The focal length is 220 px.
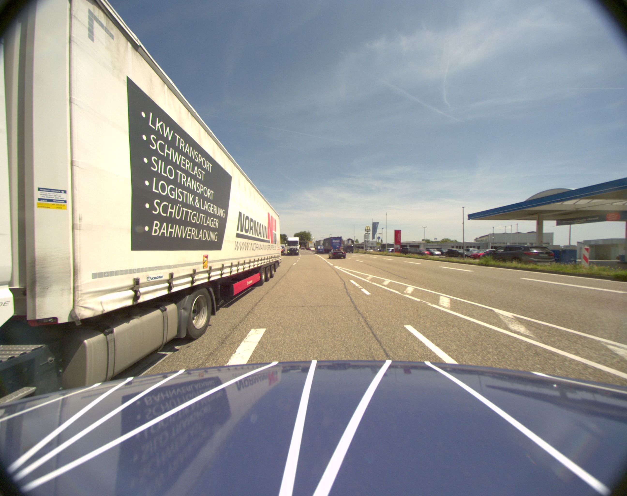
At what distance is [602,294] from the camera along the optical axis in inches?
254

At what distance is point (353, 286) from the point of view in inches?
351

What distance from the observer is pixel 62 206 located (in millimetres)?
1830

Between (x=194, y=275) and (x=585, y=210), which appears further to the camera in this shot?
(x=585, y=210)

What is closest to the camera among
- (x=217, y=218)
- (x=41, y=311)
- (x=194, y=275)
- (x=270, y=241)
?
(x=41, y=311)

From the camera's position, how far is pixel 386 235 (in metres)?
40.9

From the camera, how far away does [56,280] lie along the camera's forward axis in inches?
71.1

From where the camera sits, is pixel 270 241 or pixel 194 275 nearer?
pixel 194 275

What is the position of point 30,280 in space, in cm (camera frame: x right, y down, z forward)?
(-220, 23, 170)

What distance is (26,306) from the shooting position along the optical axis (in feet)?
5.50

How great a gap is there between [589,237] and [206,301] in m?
60.0

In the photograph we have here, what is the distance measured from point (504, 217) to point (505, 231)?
5594 cm

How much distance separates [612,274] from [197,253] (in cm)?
1412

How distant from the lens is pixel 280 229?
50.3 feet

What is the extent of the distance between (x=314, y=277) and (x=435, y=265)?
10.2 meters

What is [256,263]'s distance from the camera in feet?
25.6

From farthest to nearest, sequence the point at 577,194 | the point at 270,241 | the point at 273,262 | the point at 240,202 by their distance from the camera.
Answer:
the point at 577,194 → the point at 273,262 → the point at 270,241 → the point at 240,202

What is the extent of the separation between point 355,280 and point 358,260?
1344 centimetres

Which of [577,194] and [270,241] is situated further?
[577,194]

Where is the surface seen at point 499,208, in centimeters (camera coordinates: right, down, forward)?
(1861, -418, 2221)

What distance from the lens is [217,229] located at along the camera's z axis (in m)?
4.49

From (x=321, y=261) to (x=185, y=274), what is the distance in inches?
817

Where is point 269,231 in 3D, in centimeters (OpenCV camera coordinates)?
(-222, -93, 1072)
